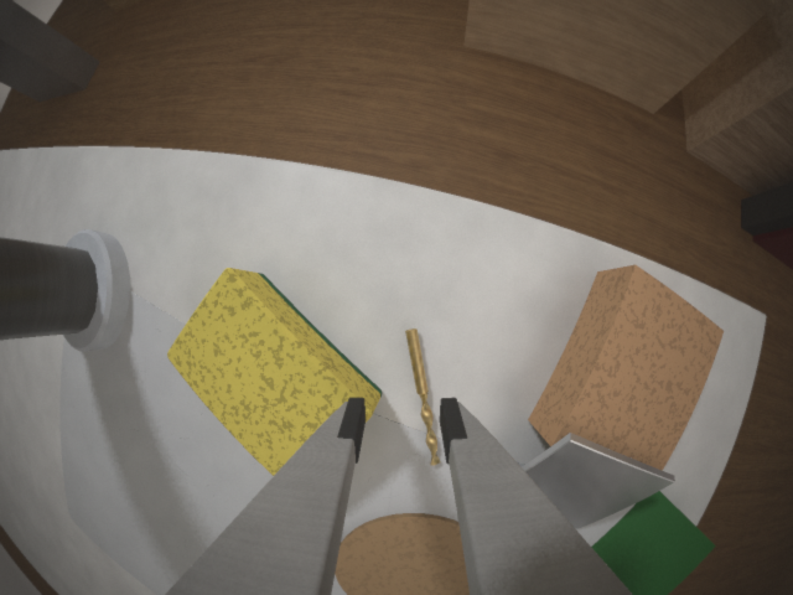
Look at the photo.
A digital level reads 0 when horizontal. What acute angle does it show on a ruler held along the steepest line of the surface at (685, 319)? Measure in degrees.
0
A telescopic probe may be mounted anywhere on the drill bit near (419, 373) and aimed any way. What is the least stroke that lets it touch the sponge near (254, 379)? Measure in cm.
1.7
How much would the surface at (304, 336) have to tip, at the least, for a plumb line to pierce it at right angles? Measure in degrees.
89
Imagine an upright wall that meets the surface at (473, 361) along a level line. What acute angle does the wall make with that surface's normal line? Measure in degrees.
0
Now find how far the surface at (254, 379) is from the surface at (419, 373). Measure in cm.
7.8
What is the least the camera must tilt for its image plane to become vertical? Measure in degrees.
85
